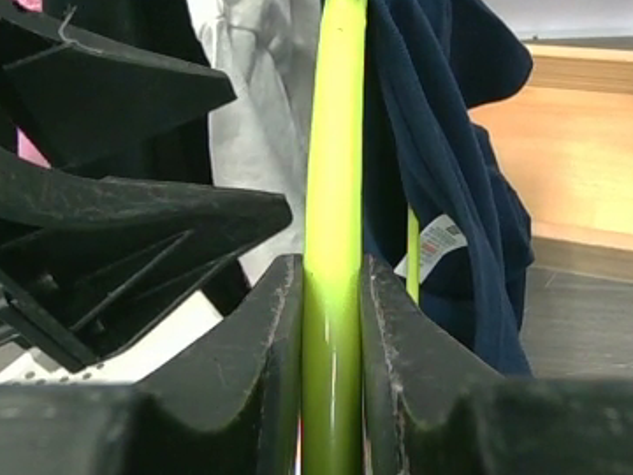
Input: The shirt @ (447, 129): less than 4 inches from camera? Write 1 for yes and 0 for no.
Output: 0
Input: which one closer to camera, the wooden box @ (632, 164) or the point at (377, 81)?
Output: Closer: the point at (377, 81)
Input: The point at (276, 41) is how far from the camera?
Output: Looks like 14.1 inches.
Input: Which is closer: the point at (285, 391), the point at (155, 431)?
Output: That would be the point at (155, 431).
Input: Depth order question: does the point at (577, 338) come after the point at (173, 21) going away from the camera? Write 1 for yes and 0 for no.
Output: 1
